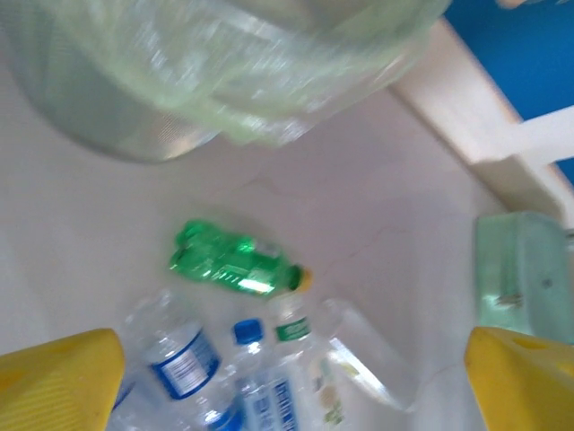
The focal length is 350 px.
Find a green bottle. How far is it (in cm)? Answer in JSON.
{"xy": [239, 262], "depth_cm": 35.2}
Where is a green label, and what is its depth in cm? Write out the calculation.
Position in the image: (291, 331)
Endpoints: (277, 336), (308, 326)
Apparent size = √((308 - 277)² + (336 - 326)²) = 33 px
Physical size ≈ 3.7 cm
Distance from the camera = focal length × physical size / apparent size = 350 × 3.7 / 33 = 39.2 cm
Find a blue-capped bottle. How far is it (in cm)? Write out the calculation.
Position in the image: (264, 388)
Endpoints: (236, 384), (281, 372)
Apparent size = √((281 - 236)² + (384 - 372)²) = 47 px
Physical size ≈ 4.8 cm
Distance from the camera = focal length × physical size / apparent size = 350 × 4.8 / 47 = 35.7 cm
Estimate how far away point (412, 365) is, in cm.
55.8
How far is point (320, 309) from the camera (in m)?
0.464
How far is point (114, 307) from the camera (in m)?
0.334
